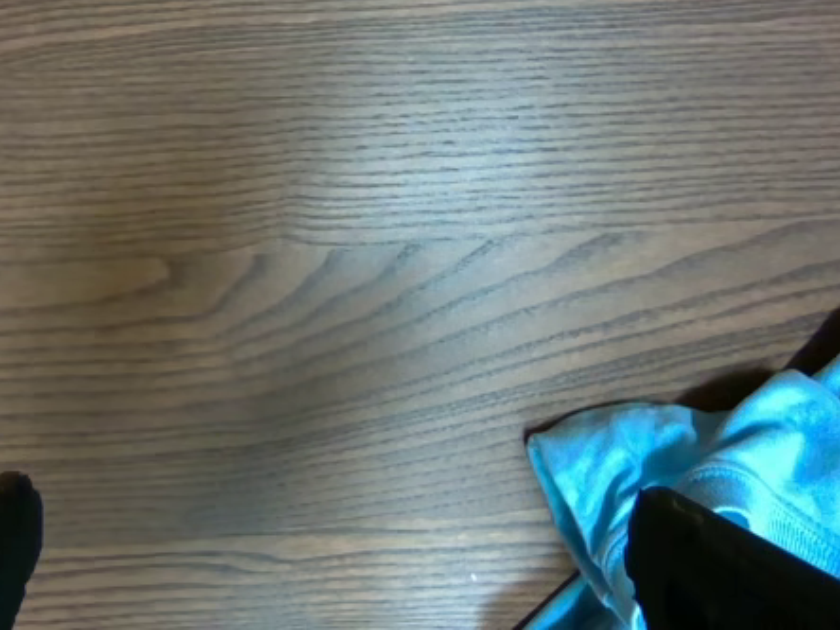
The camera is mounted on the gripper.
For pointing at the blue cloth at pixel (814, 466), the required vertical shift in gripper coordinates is down.
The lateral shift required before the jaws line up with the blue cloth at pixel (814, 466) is 0.180 m right.
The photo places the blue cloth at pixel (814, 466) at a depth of 0.230 m.
